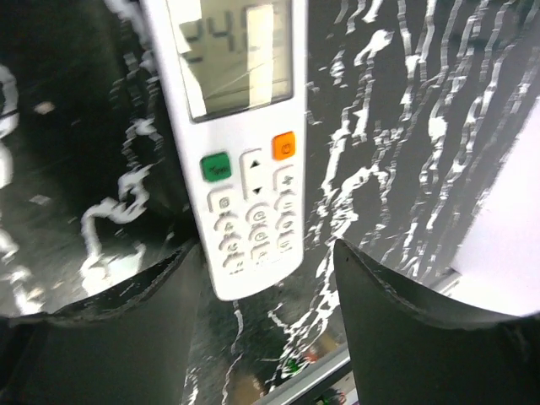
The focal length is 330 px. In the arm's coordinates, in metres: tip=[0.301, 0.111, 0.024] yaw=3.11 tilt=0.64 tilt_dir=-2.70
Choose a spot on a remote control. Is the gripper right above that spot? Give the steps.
Remote control: at (231, 55)
Where the gripper would land: (266, 246)
Offset right in the picture ~ -0.010 m
Offset up in the picture ~ 0.081 m
Picture right, in the arm's axes = (cos(yaw), sin(yaw)) = (cos(3.11), sin(3.11)) = (-1.000, 0.032)
Picture up, in the arm's axes = (-sin(yaw), cos(yaw)) = (-0.032, -1.000)
Move = offset right * picture right + offset up * picture up = -0.010 * (-1.000, 0.032) + 0.081 * (-0.032, -1.000) = (0.007, -0.081) m
New position = tip + move = (0.301, 0.111) + (0.007, -0.081) = (0.308, 0.030) m
Length of the move = sqrt(0.007**2 + (-0.081)**2) = 0.081 m
Lined up (within 0.02 m)? 0.081 >= 0.02, so no
